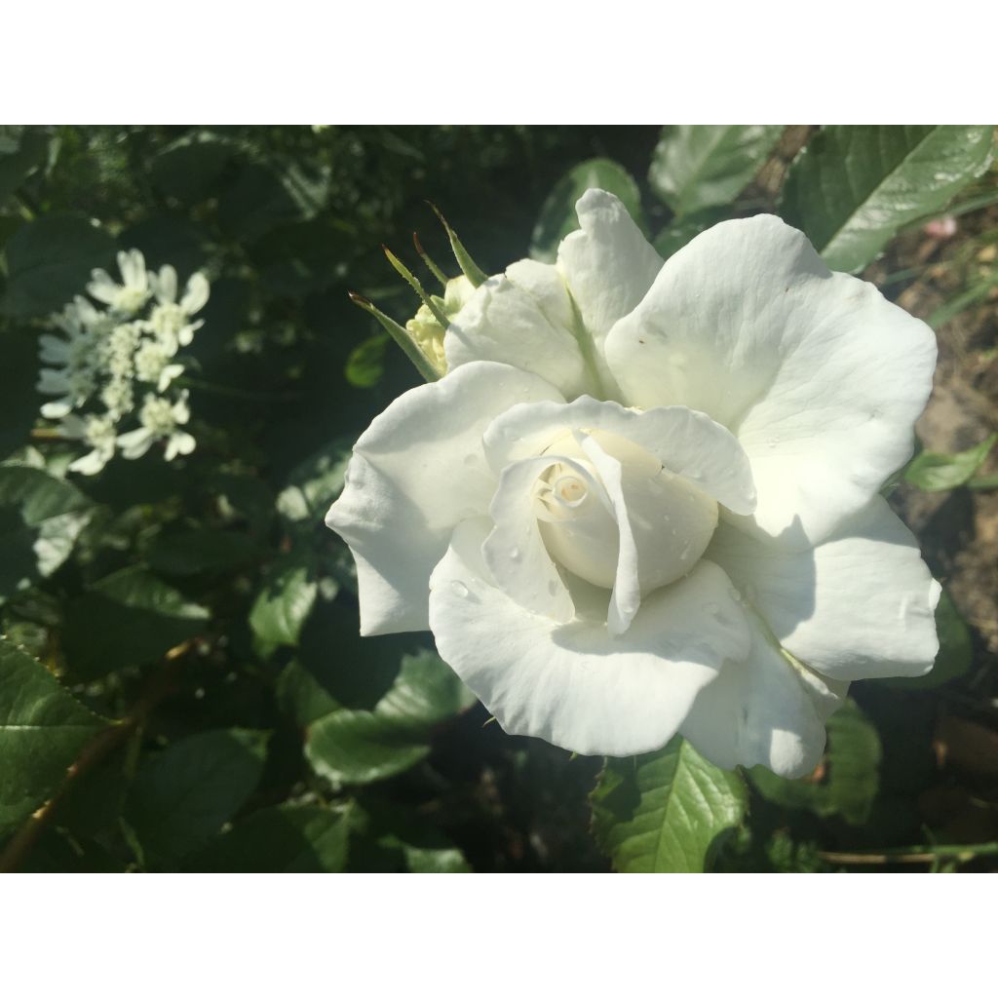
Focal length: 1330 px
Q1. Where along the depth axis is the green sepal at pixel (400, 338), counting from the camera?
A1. Approximately 19.6 cm.

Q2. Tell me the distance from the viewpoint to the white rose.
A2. Approximately 18.7 cm.

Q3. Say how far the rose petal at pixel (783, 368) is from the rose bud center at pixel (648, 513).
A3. Approximately 2.9 cm.

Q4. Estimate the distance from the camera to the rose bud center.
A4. Approximately 18.6 cm.

